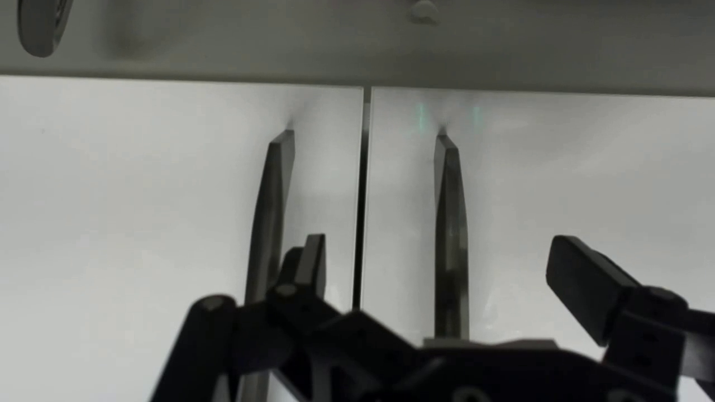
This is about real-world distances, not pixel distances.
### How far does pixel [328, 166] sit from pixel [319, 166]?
0.5cm.

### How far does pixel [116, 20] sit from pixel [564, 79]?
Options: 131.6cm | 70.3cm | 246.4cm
70.3cm

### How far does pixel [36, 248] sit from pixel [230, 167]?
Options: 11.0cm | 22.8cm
11.0cm

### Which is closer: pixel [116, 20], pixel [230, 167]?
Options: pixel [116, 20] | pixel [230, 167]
pixel [230, 167]

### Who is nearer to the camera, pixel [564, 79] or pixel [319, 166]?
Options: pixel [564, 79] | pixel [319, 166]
pixel [319, 166]

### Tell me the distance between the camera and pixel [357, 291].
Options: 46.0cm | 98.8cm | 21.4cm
21.4cm

